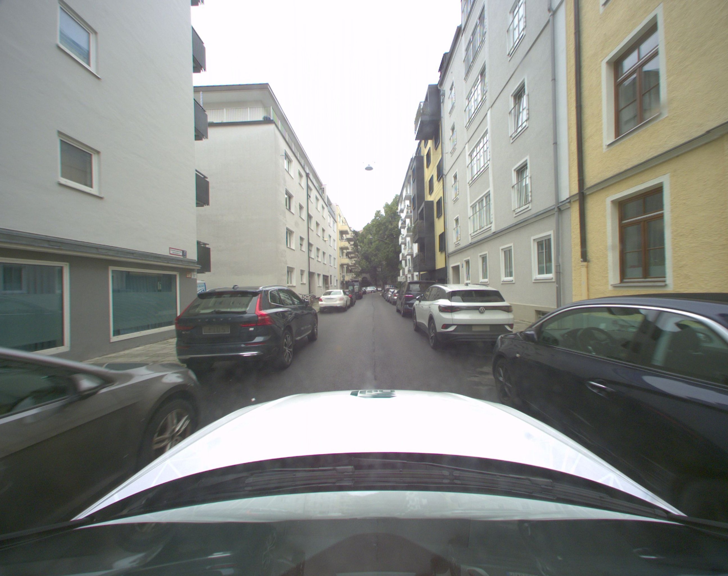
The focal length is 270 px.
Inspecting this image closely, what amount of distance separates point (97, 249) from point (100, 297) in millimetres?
1102

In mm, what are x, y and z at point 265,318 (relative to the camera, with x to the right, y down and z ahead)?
(-1779, 546, 4682)

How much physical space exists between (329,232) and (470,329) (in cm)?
3264

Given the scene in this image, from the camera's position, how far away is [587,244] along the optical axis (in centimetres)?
720

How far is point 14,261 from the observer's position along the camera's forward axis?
4.76 m

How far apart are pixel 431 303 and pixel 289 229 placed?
1623 centimetres

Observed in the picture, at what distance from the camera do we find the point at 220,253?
17.9 m

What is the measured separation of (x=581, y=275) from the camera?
7452mm

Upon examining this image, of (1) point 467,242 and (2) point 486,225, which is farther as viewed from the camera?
(1) point 467,242

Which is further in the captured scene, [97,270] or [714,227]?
[97,270]

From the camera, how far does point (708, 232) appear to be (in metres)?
4.66

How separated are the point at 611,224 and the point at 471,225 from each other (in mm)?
9015

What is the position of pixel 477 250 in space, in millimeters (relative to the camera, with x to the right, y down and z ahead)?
(5843, -1906, 14670)

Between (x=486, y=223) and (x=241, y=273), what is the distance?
14.9m

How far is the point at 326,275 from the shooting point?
112ft

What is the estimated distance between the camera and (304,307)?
7.27 m

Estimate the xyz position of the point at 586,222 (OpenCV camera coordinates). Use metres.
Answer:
(5.78, -1.67, 7.25)

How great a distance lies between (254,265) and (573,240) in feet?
54.8

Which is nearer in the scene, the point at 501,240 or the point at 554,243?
the point at 554,243

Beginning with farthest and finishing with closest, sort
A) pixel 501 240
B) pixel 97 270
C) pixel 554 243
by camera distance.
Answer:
pixel 501 240 → pixel 554 243 → pixel 97 270

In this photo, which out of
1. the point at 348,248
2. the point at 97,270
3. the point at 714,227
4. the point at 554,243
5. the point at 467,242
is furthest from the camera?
the point at 348,248

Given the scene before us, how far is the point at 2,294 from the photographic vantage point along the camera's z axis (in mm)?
4785

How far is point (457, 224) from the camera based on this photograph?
60.3 feet
